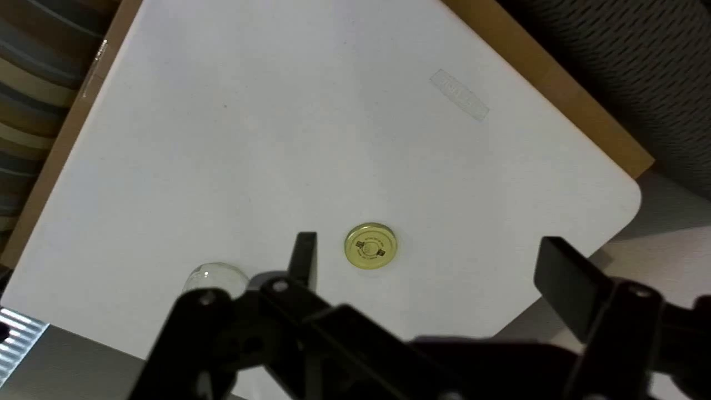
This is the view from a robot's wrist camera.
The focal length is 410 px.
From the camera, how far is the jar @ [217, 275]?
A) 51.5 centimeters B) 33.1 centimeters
A) 51.5 centimeters
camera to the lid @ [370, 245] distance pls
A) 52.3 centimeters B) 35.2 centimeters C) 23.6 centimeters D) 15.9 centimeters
A) 52.3 centimeters
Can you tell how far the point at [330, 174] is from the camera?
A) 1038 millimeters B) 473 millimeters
B) 473 millimeters
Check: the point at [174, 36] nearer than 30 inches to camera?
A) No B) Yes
B) Yes
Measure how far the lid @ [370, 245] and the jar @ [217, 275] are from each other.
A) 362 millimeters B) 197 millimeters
B) 197 millimeters
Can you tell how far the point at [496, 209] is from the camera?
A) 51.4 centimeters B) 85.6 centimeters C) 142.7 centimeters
A) 51.4 centimeters
